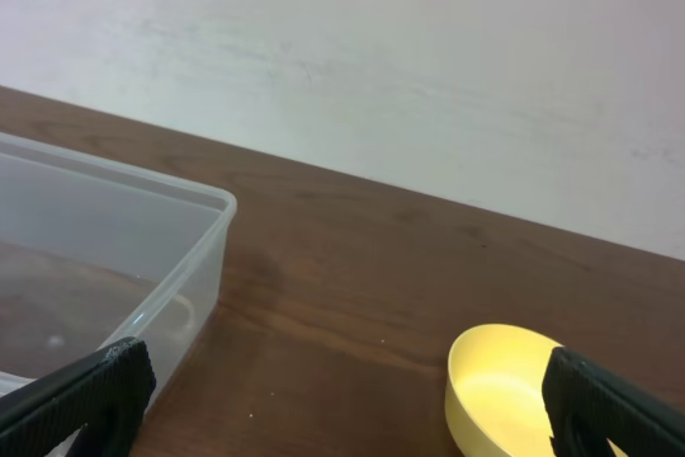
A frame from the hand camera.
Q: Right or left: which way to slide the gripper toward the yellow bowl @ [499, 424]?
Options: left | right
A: right
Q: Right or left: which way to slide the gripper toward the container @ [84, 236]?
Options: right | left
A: left
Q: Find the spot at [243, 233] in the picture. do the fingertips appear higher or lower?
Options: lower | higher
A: lower
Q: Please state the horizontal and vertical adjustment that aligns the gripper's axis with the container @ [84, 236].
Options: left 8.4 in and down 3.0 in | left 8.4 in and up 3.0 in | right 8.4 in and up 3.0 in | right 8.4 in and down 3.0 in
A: left 8.4 in and down 3.0 in
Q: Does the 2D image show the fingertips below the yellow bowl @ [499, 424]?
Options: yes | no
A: no
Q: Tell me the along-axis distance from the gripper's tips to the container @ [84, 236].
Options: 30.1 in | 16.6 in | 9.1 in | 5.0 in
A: 9.1 in
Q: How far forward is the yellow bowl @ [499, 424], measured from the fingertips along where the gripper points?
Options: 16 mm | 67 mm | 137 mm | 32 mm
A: 137 mm
